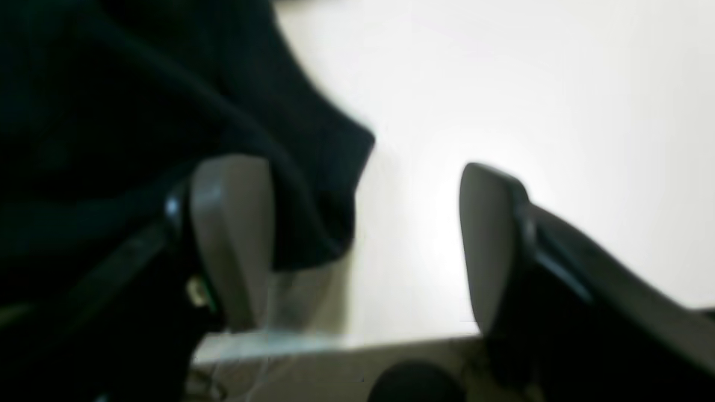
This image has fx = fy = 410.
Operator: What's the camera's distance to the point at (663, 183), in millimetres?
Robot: 208 millimetres.
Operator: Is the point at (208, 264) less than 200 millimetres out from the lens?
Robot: Yes.
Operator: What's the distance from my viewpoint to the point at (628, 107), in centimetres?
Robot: 21 centimetres.
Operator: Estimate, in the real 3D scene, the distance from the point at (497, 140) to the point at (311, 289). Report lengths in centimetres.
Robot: 11 centimetres.
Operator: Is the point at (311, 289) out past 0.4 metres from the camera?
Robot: No.
